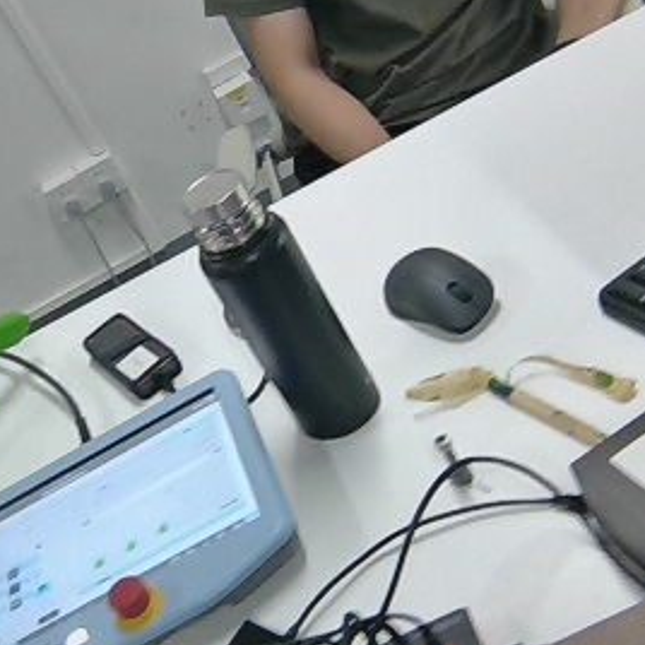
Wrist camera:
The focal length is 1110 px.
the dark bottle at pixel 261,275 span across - 6.5 centimetres.
